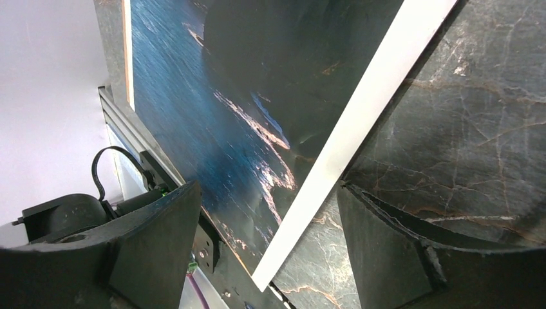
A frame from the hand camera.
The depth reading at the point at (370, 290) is 10.1 cm.
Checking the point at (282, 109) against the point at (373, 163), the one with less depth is the point at (373, 163).
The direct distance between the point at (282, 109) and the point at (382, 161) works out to 6.5 cm.
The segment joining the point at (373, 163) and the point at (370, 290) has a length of 5.7 cm.
